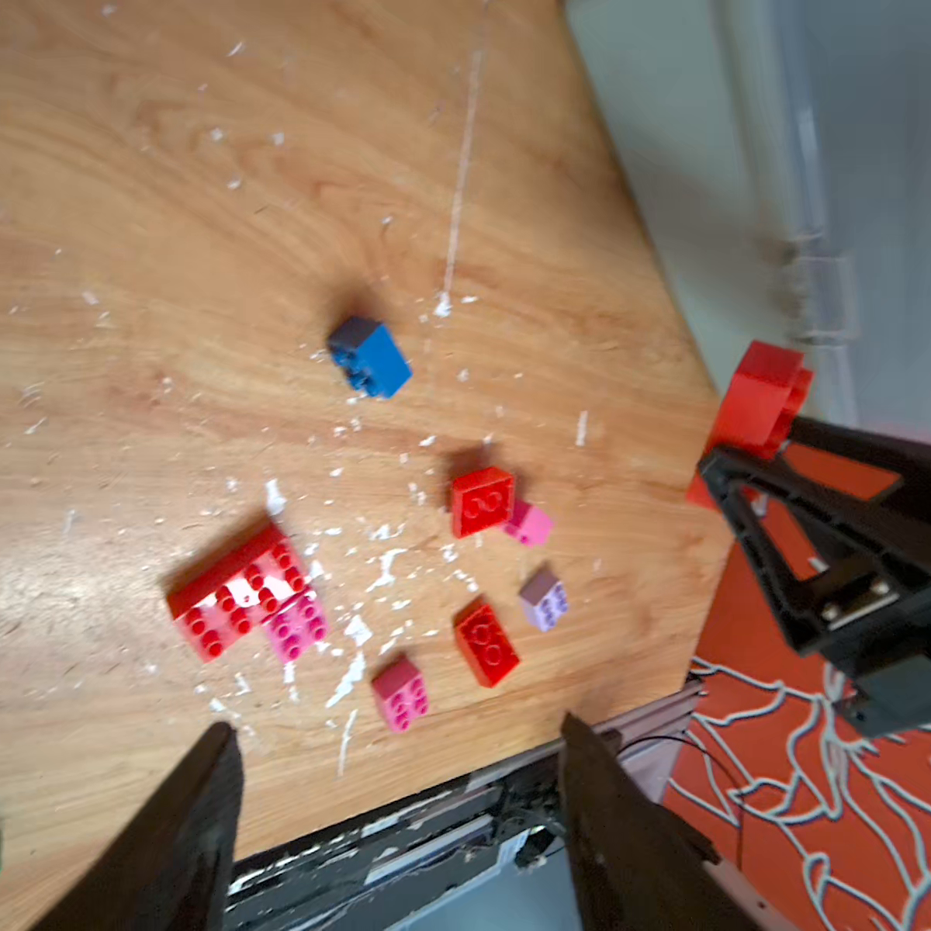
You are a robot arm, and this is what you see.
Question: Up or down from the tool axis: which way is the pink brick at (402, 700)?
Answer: Go down.

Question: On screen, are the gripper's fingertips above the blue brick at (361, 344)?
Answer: No.

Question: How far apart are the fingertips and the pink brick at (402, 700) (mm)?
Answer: It measures 267 mm.

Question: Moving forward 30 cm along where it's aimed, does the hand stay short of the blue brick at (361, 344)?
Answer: No

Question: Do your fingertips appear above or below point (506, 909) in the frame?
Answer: The fingertips appear above point (506, 909) in the frame.

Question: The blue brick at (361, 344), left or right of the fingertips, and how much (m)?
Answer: 0.015 m to the left or so.

